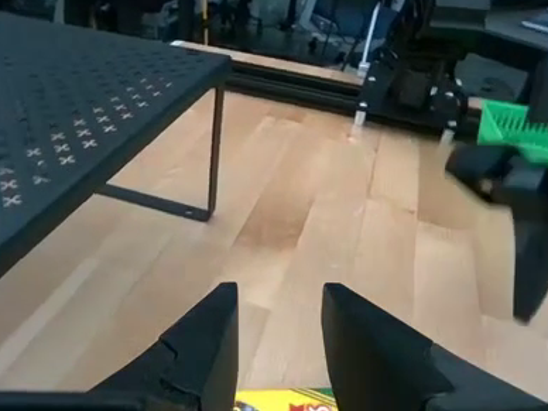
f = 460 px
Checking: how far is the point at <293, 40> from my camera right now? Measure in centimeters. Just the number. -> 283.6
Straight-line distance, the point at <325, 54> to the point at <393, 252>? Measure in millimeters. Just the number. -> 2271
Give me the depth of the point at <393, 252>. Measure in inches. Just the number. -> 15.0
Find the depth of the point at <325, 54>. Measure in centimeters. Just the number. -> 248.4
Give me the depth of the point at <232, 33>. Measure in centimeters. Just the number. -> 284.4
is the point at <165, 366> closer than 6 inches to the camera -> yes
